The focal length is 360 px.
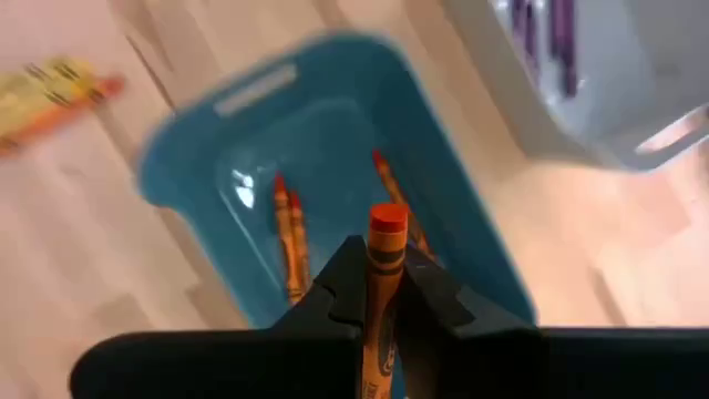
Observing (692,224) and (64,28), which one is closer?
(64,28)

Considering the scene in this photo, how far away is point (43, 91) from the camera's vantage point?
0.23 m

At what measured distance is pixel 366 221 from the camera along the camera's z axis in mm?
257

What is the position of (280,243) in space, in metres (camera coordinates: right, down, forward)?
(-0.049, 0.032, 0.250)

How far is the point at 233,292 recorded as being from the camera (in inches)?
7.90

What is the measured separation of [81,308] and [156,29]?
195 millimetres

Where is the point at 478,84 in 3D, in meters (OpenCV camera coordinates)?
(0.094, -0.083, 0.266)

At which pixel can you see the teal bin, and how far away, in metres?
[177,155], 0.187 metres

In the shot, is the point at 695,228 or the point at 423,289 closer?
the point at 423,289

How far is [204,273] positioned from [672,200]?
370mm

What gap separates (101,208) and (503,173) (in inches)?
11.28

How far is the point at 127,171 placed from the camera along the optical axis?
24.0 centimetres

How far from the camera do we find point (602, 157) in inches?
7.86

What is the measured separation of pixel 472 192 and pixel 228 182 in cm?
15.6

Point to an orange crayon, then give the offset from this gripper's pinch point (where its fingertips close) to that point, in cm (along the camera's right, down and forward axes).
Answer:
(384, 266), offset (-0.3, -0.3, -2.6)

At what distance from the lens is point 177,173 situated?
193mm

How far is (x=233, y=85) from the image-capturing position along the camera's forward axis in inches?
6.70

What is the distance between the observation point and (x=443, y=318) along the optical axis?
0.06 metres
